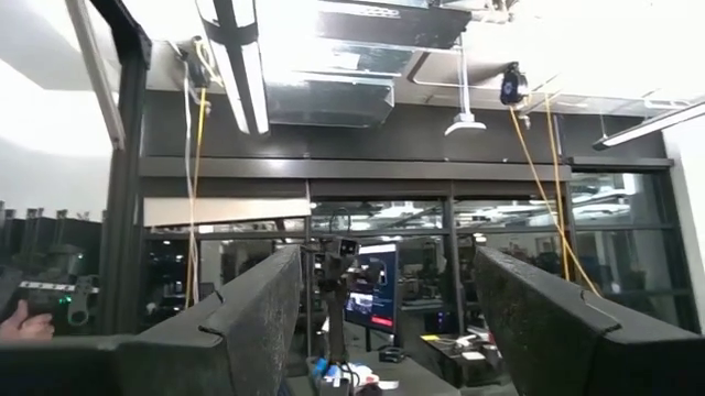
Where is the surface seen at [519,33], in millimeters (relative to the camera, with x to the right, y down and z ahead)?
(1324, -1362, 2927)

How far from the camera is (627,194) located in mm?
4561

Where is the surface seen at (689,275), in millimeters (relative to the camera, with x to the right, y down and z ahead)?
(4163, 987, 4456)

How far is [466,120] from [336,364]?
194.5 cm

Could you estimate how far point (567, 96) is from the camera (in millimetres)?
3909

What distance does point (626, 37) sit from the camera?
3007mm

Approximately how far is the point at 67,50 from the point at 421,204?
3276 mm

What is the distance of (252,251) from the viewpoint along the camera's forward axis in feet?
11.512

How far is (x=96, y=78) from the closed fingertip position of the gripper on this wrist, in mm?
662

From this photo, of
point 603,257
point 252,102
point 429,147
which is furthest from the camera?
point 603,257

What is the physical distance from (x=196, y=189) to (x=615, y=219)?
194.54 inches

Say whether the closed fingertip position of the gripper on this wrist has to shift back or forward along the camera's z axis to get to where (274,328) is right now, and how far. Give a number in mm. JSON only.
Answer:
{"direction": "back", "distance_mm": 28}

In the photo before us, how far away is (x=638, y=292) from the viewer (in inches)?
172.20

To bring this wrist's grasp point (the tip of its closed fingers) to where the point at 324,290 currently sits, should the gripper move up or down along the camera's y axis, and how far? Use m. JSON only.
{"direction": "down", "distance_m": 0.205}

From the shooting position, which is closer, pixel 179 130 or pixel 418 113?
pixel 179 130

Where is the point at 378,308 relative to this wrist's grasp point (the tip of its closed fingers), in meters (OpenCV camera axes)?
(0.058, 0.383, 1.180)

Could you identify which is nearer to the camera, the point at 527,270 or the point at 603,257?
the point at 527,270

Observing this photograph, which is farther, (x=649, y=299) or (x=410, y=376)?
(x=649, y=299)

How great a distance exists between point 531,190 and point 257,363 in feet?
14.420

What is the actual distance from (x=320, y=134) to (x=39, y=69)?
2291 mm

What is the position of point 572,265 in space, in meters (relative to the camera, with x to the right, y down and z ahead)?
(2.374, 0.760, 3.946)

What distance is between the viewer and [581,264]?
4.285 meters

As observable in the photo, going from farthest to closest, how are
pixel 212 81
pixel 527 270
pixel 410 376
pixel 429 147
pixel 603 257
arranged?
pixel 603 257
pixel 429 147
pixel 212 81
pixel 410 376
pixel 527 270

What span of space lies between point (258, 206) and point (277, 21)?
6.222 feet

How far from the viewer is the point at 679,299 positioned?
4.434 meters

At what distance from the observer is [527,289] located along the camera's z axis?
7.8 cm

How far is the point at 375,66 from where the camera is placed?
2509 millimetres
